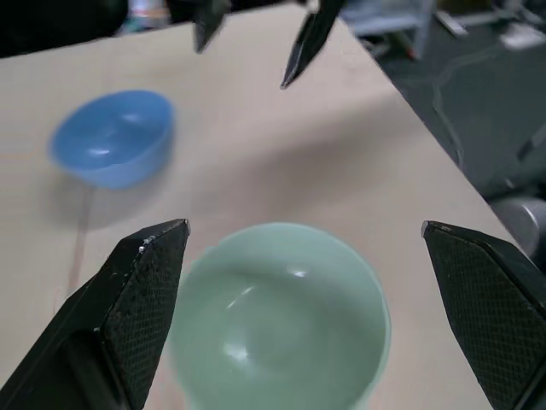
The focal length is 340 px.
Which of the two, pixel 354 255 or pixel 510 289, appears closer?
pixel 510 289

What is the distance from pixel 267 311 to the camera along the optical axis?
0.26 meters

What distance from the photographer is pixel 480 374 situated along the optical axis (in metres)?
0.07

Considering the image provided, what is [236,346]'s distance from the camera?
243mm

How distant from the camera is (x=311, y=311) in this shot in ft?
0.82

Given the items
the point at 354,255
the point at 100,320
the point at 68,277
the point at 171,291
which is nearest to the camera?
the point at 100,320

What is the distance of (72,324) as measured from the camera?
0.186ft

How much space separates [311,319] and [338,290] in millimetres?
32

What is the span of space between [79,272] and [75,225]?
5.6cm

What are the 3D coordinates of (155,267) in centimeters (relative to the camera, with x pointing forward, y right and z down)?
(7.6, -2.6, 1.4)

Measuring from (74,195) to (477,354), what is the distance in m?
0.39

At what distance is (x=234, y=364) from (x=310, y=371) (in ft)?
0.17

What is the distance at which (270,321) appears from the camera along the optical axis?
0.25m

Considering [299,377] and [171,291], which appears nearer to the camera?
[171,291]

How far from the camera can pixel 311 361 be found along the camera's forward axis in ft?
0.75

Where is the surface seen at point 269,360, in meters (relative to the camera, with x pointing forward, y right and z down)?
(0.237, -0.002, 0.108)

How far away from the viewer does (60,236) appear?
331 mm

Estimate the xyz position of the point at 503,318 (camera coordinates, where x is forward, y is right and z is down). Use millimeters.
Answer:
(66, 46, 22)

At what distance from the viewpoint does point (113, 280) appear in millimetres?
64

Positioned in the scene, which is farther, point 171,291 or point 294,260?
point 294,260

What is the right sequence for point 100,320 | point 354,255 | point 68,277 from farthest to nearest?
point 68,277 > point 354,255 > point 100,320

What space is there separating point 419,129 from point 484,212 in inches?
4.97

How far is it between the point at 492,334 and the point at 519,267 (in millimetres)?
15
